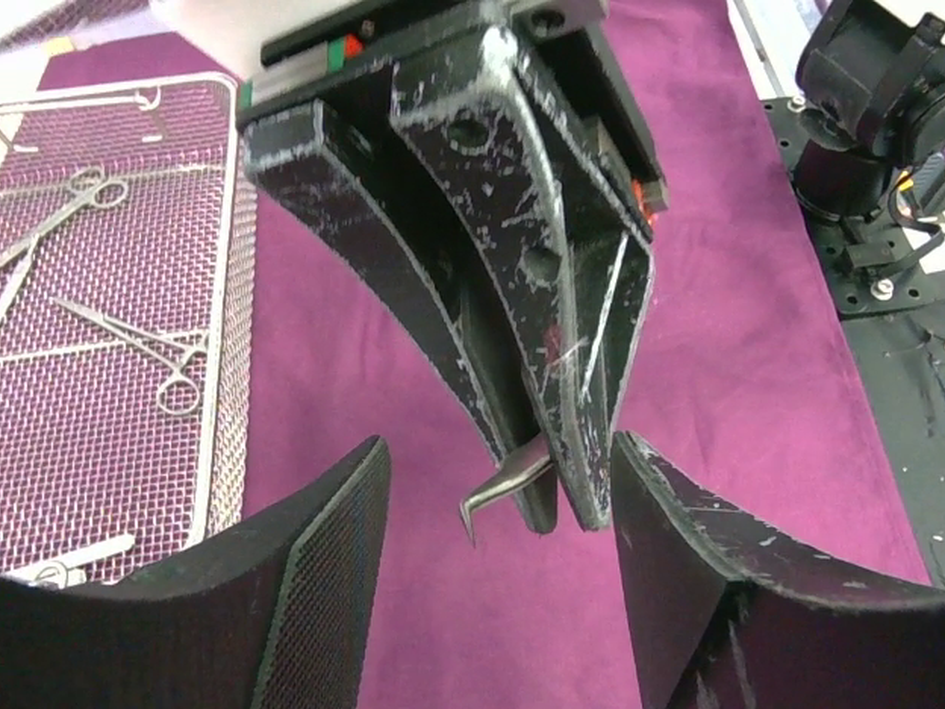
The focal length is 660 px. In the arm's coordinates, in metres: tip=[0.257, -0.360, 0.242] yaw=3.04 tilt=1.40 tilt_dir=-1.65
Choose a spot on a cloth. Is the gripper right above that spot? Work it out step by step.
Cloth: at (500, 644)
Spot straight below the gripper: (505, 475)
Offset right in the picture ~ -0.018 m
Offset up in the picture ~ -0.013 m
Picture right, in the arm's axes = (cos(yaw), sin(yaw)) = (cos(3.04), sin(3.04)) = (-0.995, 0.101)
Picture up, in the arm's axes = (-sin(yaw), cos(yaw)) = (-0.101, -0.995)
Move = offset right * picture right + offset up * picture up = -0.018 * (-0.995, 0.101) + (-0.013) * (-0.101, -0.995) = (0.019, 0.011) m
Target = tip + move = (0.257, -0.360) + (0.019, 0.011) = (0.276, -0.349) m
Length of the move = sqrt(0.019**2 + 0.011**2) = 0.022 m
Lined up (within 0.02 m)? 0.022 >= 0.02, so no
